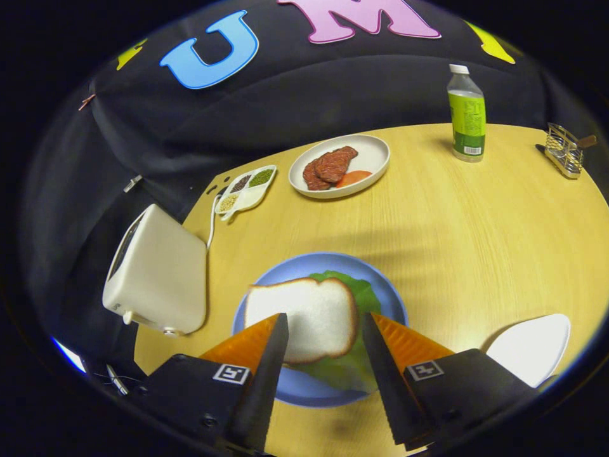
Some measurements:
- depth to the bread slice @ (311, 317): 18.0 centimeters
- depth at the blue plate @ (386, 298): 17.9 centimeters
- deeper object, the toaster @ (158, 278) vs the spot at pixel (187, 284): The spot at pixel (187, 284)
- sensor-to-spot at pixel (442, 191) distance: 25.7 centimeters
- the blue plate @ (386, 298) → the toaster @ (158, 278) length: 28.4 centimeters
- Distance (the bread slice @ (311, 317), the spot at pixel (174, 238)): 26.9 centimeters
